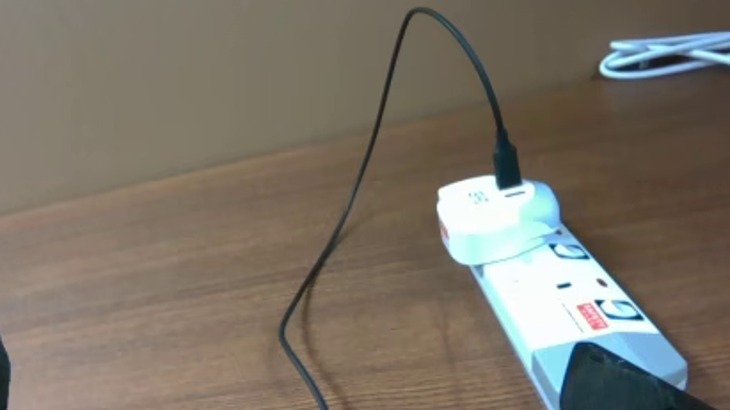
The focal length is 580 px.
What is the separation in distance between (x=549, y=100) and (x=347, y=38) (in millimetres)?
212

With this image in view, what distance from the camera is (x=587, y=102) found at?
58.0cm

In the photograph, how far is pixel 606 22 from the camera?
60.8 cm

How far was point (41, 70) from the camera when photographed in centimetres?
55.1

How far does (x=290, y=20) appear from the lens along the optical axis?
56.3 cm

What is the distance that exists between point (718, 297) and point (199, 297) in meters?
0.325

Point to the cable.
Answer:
[322, 260]

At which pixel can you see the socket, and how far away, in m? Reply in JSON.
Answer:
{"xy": [556, 304], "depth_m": 0.325}

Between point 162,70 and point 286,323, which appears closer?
point 286,323

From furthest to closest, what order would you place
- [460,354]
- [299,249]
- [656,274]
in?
1. [299,249]
2. [656,274]
3. [460,354]

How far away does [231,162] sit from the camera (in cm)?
62.4

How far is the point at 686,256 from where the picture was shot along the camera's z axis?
1.233 ft

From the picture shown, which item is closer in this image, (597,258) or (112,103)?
(597,258)

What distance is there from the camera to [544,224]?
14.13 inches

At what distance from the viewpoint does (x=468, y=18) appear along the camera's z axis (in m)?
0.587

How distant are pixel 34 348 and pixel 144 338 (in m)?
0.091

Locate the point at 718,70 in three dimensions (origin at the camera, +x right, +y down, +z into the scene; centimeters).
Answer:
(33.0, -12.9, 58.1)

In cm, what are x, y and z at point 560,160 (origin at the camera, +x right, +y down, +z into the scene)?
(15.8, -3.8, 49.6)

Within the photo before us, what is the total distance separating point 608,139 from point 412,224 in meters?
0.190
